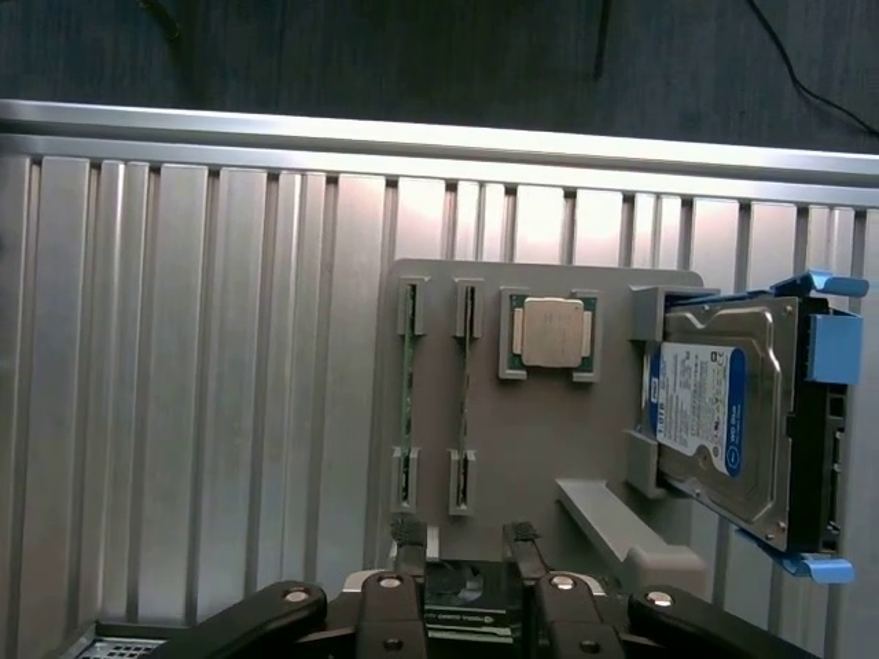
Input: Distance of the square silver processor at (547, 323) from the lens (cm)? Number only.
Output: 34.1
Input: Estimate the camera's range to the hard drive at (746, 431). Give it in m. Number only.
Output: 0.235
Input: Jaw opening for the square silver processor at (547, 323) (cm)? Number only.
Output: 4.3
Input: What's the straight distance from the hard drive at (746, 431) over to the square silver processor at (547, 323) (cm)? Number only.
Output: 13.5
